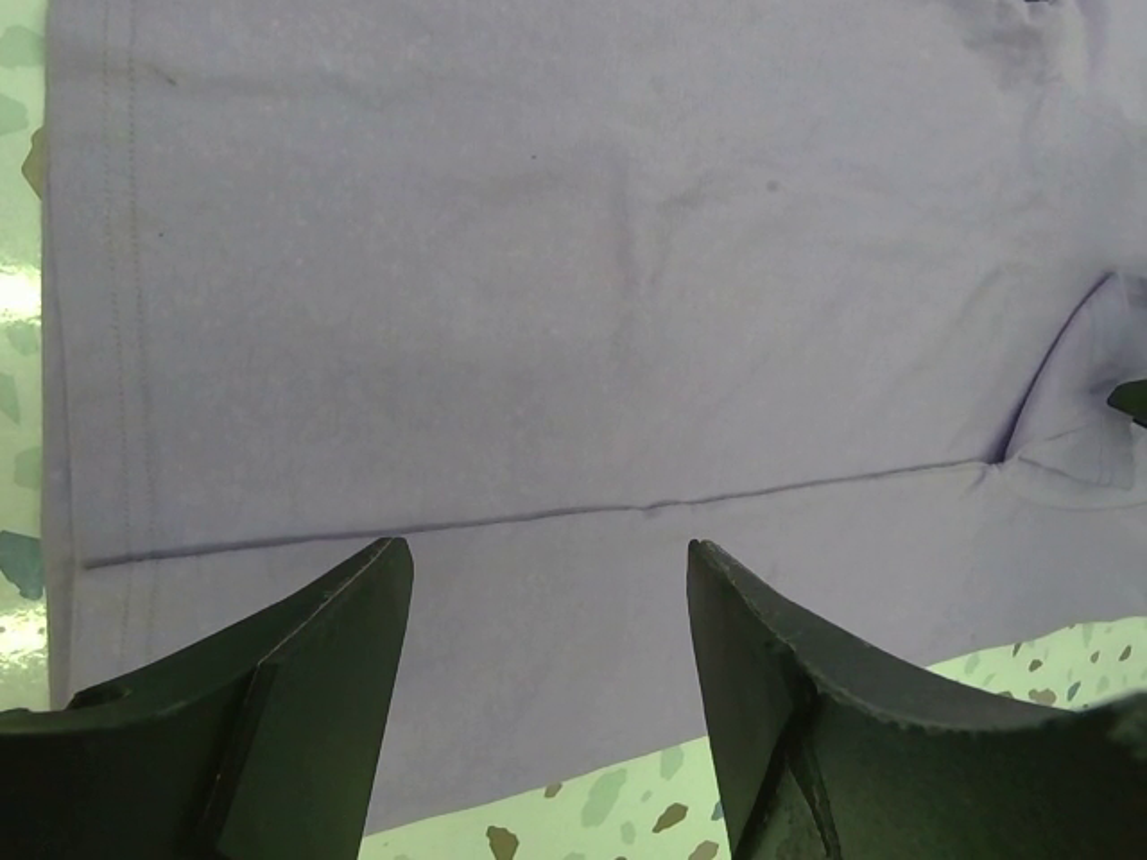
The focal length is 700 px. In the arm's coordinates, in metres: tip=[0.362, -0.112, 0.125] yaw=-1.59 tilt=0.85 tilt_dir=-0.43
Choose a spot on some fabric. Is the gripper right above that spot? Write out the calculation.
Fabric: pixel (556, 291)
Going straight down, the gripper lands at: (425, 477)
Error right in the image: about 0.051 m
Error up in the image: about 0.070 m
Image right, in the arm's axes = (cos(yaw), sin(yaw)) = (cos(-1.59), sin(-1.59)) = (-0.019, -1.000)
Image up, in the arm's axes = (-sin(yaw), cos(yaw)) = (1.000, -0.019)
Move = error right * image right + error up * image up = 0.051 * (-0.019, -1.000) + 0.070 * (1.000, -0.019) = (0.069, -0.052) m
Target = tip + move = (0.362, -0.112) + (0.069, -0.052) = (0.431, -0.164) m
Distance to move = sqrt(0.069^2 + (-0.052)^2) = 0.086 m
Lined up (within 0.02 m)? 0.086 >= 0.02, so no
